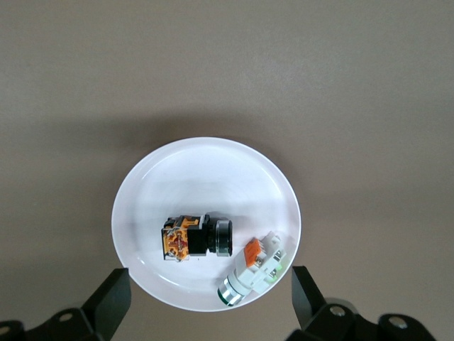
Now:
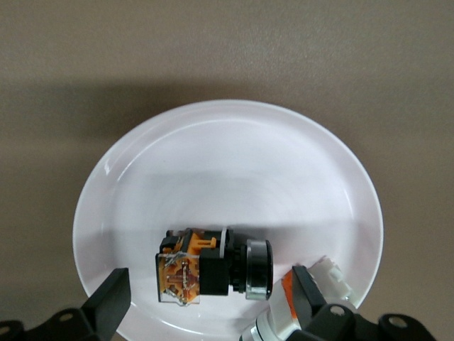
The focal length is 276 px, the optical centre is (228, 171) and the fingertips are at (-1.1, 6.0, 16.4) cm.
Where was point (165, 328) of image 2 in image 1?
[168, 283]
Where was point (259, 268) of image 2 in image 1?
[224, 236]
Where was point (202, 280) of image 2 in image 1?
[190, 244]
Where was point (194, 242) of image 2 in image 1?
[184, 222]
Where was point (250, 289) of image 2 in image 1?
[219, 249]
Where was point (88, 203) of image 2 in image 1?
[119, 202]
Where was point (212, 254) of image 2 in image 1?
[195, 227]
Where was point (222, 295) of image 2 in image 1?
[202, 253]
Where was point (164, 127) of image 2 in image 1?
[165, 153]
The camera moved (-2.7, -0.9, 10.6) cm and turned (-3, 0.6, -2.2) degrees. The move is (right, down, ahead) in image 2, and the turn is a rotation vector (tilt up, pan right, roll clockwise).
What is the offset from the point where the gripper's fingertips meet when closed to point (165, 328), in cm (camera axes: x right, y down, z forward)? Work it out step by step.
Match in image 1: (168, 283)
Lens distortion: small
Without the rotation = (168, 283) rotated by (3, -0.6, 2.2) degrees = (162, 264)
Shift in y = 264 - 328 = -64 px
Pixels from centre = 264 - 171 = 93 px
Depth = (focal length × move down - pixels from centre × move ahead) / shift = (276 × (-0.9) - 93 × 10.6) / (-64) = (-248.4 - 985.8) / (-64) = -1234.2 / (-64) = 19.3 cm
Right of the camera ≈ -4.4 cm
Down from the camera ≈ 11.2 cm
Offset = (right, down, depth) - fingertips = (-4.4, 11.2, 19.3) - (-1.1, 6.0, 16.4) = (-3.3, 5.2, 2.9) cm
Would the fingertips close on that exact spot? no
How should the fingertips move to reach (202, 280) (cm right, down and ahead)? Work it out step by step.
Match in image 1: (190, 244)
Lens distortion: small
Without the rotation = (190, 244) rotated by (3, -0.6, 2.2) degrees = (185, 227)
Shift in y = 227 - 280 = -53 px
Pixels from centre = 227 - 171 = 56 px
Depth = (focal length × move down - pixels from centre × move ahead) / shift = (276 × (-0.9) - 56 × 10.6) / (-53) = (-248.4 - 593.6) / (-53) = -842 / (-53) = 15.9 cm
Right of the camera = (x - centre x) × depth / focal length = (202 - 228) × 15.9 / 276 = -1.5 cm
Down from the camera = (y - centre y) × depth / focal length = (280 - 171) × 15.9 / 276 = 6.3 cm
Offset = (right, down, depth) - fingertips = (-1.5, 6.3, 15.9) - (-1.1, 6.0, 16.4) = (-0.4, 0.3, -0.5) cm
Would the fingertips close on that exact spot? yes
